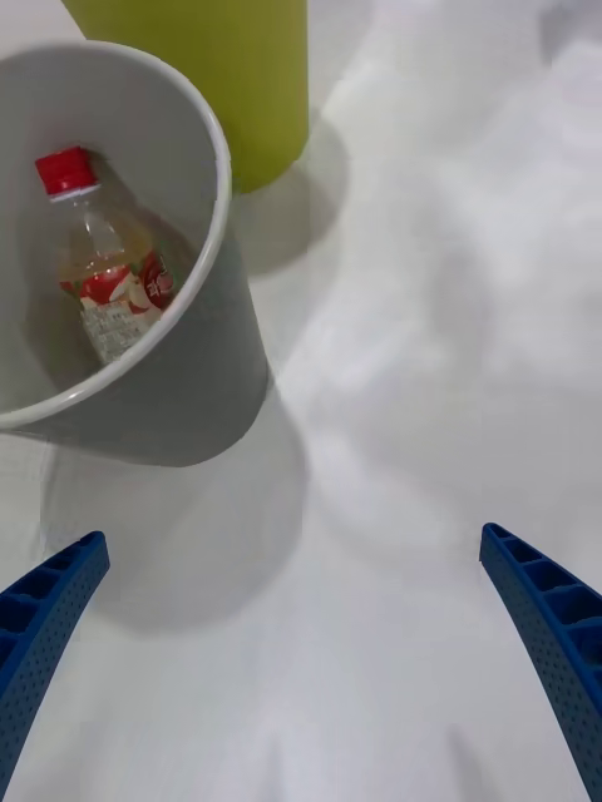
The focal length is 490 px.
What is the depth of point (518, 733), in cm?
33.1
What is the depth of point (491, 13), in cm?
51.9
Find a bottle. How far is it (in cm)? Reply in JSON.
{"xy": [113, 266], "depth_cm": 30.4}
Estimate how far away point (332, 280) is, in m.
0.448
